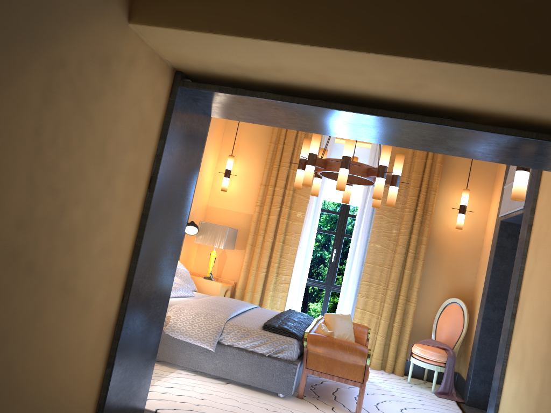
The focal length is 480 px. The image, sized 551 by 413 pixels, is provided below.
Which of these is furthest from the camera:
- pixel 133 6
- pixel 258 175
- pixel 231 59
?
pixel 258 175

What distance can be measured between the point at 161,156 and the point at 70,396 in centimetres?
134

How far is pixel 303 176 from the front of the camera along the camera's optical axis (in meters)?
4.95

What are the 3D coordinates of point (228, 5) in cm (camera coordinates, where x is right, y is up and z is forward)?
(-21, 95, 214)

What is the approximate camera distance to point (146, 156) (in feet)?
8.64

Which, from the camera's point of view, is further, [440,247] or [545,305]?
[440,247]

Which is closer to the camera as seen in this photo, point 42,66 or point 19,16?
point 19,16

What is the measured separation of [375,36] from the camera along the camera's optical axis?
6.54ft

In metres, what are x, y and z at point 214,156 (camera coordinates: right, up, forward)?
(-0.90, 0.89, 7.06)

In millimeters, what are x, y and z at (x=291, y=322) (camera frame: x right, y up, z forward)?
(166, -1069, 4814)

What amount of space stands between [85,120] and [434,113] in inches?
68.6

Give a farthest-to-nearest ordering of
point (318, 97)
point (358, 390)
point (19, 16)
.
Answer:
point (358, 390), point (318, 97), point (19, 16)

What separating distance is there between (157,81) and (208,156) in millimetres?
4245

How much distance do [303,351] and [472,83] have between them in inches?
125

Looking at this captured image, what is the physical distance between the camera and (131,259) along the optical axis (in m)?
2.69

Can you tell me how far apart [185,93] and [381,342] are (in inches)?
180

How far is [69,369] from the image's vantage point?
2.31 m

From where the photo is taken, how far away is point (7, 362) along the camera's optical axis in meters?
1.88

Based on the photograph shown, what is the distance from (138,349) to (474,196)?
5078mm

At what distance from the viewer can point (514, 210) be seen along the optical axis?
5004 mm

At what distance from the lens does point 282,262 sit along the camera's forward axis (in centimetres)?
668

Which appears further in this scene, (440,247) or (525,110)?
(440,247)

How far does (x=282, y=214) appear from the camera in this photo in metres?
6.69
